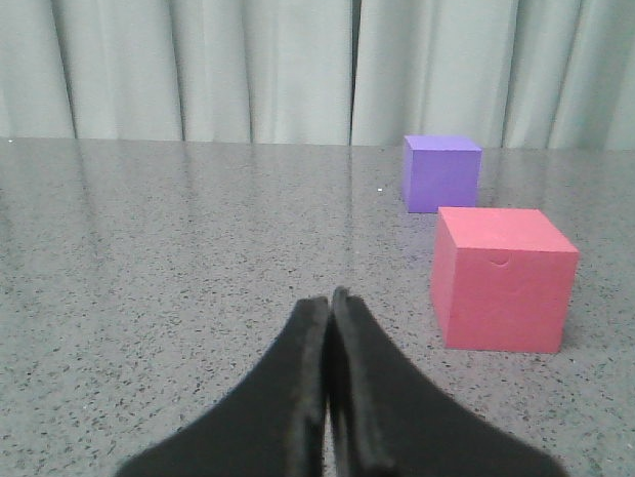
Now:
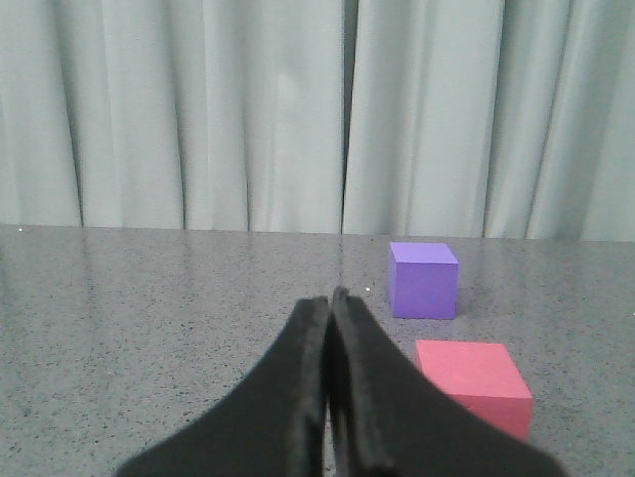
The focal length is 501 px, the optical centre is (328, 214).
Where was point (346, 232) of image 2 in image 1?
[355, 143]
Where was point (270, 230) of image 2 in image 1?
[275, 141]
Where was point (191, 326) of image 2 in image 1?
[191, 221]
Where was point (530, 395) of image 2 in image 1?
[574, 250]
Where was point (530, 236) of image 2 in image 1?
[552, 146]
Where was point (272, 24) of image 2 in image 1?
out of view
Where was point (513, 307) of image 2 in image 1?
[538, 203]
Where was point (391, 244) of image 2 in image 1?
[407, 138]
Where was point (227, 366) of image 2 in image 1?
[231, 253]
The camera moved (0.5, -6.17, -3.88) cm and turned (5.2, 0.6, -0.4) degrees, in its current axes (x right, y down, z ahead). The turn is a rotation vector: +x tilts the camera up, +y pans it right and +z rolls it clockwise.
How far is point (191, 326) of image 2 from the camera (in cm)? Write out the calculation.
Same point in image 1: (191, 221)
Lens distortion: small
Without the rotation = (191, 221) rotated by (-5.2, -0.6, 0.4) degrees = (184, 266)
Disparity in y = 266 - 326 = -60 px
Pixels from centre = 266 - 214 = 52 px
Depth = (focal length × move down - pixels from centre × move ahead) / disparity = (501 × (-6.17) - 52 × (-3.88)) / (-60) = (-3091.17 - (-201.76)) / (-60) = -2889.41 / (-60) = 48.2 cm
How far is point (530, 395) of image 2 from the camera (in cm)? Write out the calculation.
Same point in image 1: (574, 250)
Lens distortion: small
Without the rotation = (574, 250) rotated by (-5.2, -0.6, 0.4) degrees = (570, 298)
Disparity in y = 298 - 395 = -97 px
Pixels from centre = 298 - 214 = 84 px
Depth = (focal length × move down - pixels from centre × move ahead) / disparity = (501 × (-6.17) - 84 × (-3.88)) / (-97) = (-3091.17 - (-325.92)) / (-97) = -2765.25 / (-97) = 28.5 cm
